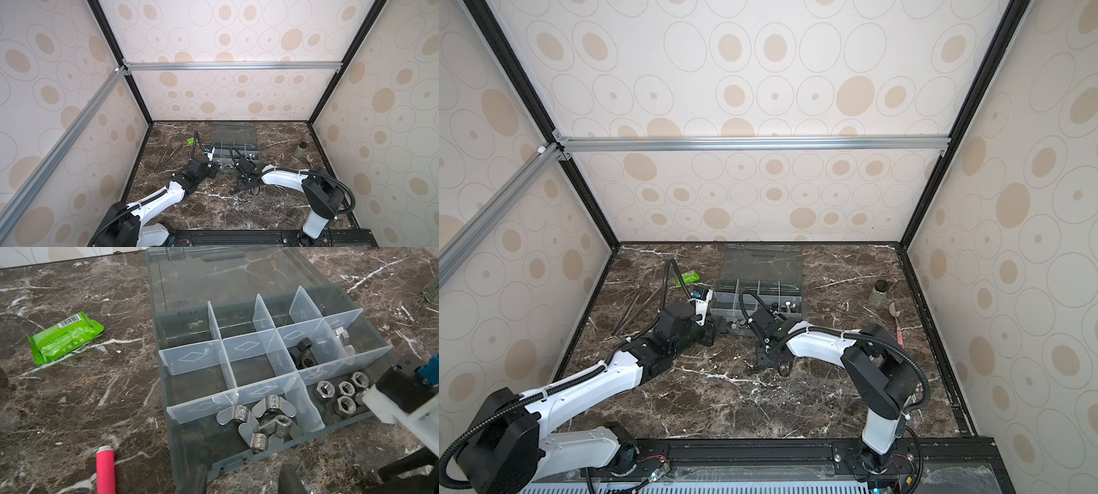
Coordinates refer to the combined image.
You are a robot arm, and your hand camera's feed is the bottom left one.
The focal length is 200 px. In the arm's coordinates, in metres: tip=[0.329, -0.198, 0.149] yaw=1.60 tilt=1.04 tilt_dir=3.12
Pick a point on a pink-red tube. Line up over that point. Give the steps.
Pink-red tube: at (105, 493)
Where the gripper would land: (227, 490)
Error right in the image: about -0.120 m
Error up in the image: about -0.002 m
Image right, in the arm's axes = (cos(yaw), sin(yaw)) = (cos(1.60), sin(1.60)) = (-0.029, 1.000)
Image up, in the arm's axes = (-sin(yaw), cos(yaw)) = (-1.000, -0.029)
Move = error right * image right + error up * image up = -0.120 * (-0.029, 1.000) + (-0.002) * (-1.000, -0.029) = (0.005, -0.120) m
New position = tip + move = (0.329, -0.198) + (0.005, -0.120) = (0.334, -0.318) m
Length of the move = sqrt(0.005^2 + (-0.120)^2) = 0.120 m
Lined up already (within 0.02 m)? 0.120 >= 0.02, so no
